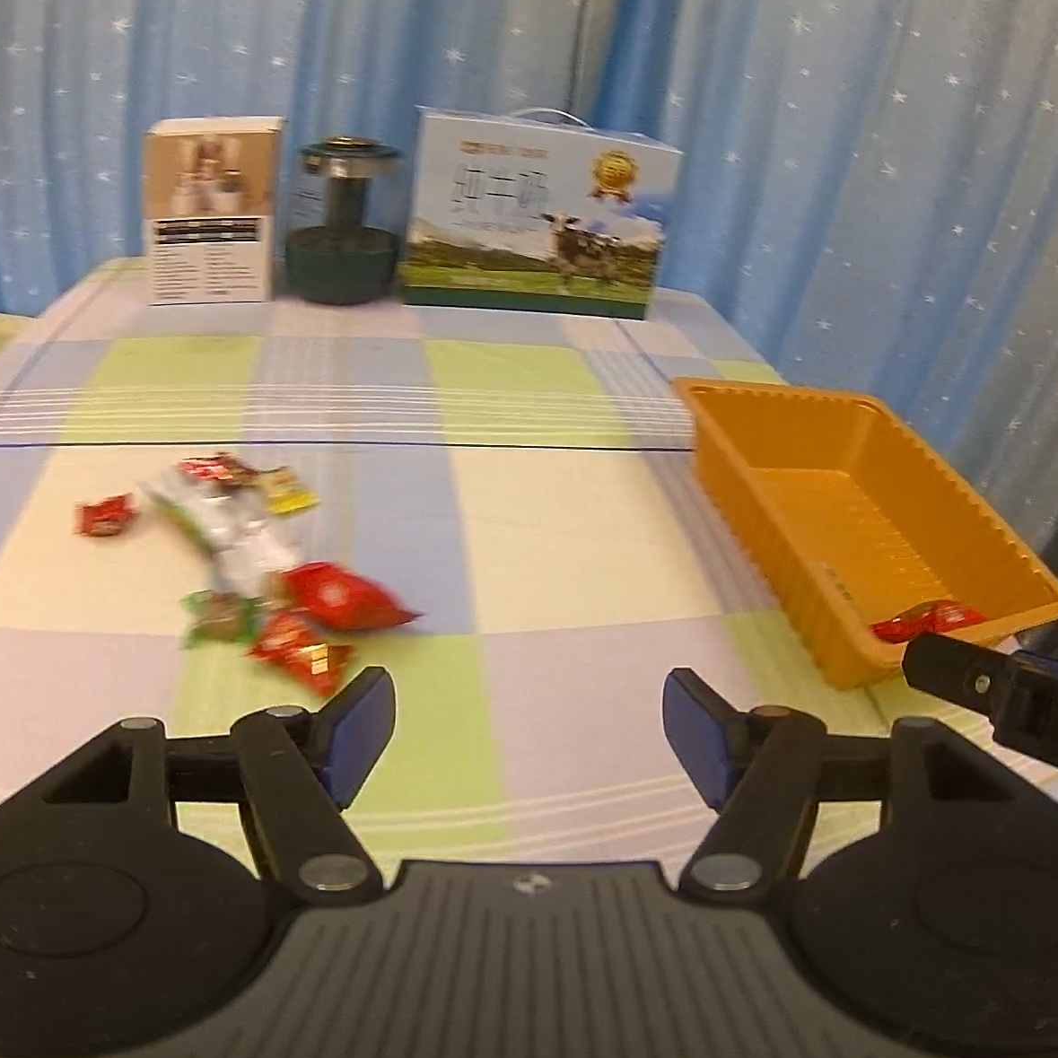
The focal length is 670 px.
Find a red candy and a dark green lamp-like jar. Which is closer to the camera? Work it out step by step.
Red candy: pixel (341, 599), depth ~ 30.7 cm
Dark green lamp-like jar: pixel (341, 247), depth ~ 60.8 cm
Comparison: 30.7 < 60.8
Answer: red candy
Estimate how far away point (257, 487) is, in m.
0.39
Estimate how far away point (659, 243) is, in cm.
67.6
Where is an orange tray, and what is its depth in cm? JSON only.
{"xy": [860, 527], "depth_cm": 47.8}
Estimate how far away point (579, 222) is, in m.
0.64
